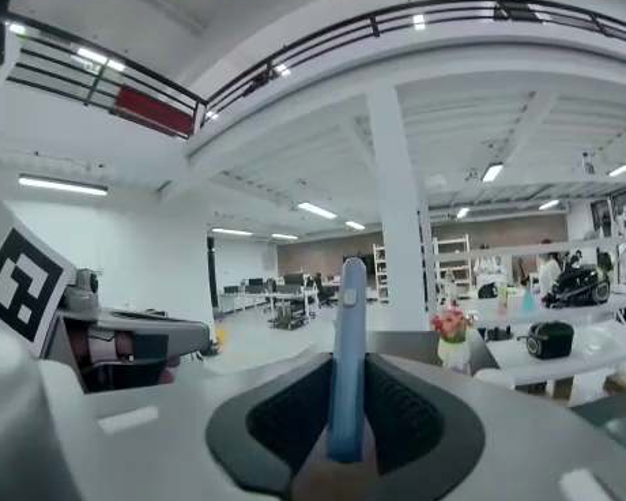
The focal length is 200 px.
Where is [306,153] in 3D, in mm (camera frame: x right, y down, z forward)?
(-103, -1212, 2475)

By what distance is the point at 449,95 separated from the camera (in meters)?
1.08

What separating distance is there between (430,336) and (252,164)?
279.5 cm

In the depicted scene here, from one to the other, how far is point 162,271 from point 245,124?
9.039 ft

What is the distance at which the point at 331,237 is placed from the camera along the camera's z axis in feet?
16.53

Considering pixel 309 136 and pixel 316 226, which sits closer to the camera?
pixel 309 136

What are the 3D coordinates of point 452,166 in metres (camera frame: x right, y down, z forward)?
(2.092, -1.338, 2.596)

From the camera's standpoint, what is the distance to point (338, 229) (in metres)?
4.93

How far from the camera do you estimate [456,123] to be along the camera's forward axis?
164.9 cm

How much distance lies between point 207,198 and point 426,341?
413.0cm

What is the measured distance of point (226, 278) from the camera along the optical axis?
5.08 m

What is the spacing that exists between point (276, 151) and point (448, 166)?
2.51 meters

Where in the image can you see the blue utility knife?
[349, 326]

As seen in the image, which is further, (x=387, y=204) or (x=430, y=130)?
(x=430, y=130)

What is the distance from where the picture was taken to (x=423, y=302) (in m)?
0.99

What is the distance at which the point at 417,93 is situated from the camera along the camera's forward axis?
1.12 metres

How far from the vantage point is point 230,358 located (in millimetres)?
3077

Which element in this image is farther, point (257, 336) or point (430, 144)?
point (257, 336)
